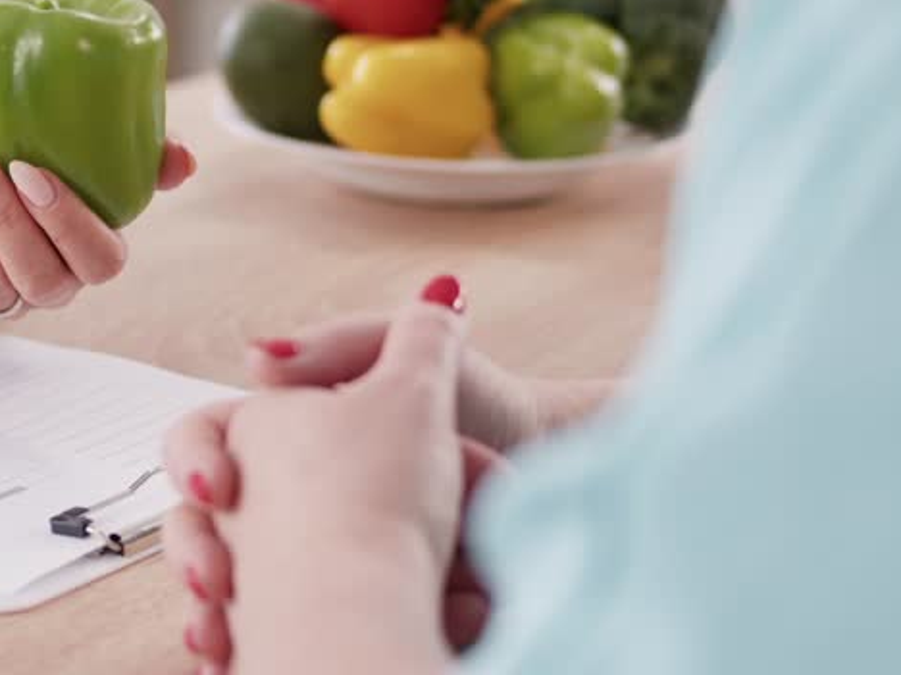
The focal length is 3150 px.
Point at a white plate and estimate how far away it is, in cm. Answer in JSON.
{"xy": [445, 170], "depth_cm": 165.6}
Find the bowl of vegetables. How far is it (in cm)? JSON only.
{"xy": [482, 35], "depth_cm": 171.2}
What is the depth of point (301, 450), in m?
1.079
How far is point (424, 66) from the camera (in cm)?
165.9
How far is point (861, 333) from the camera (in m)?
0.858
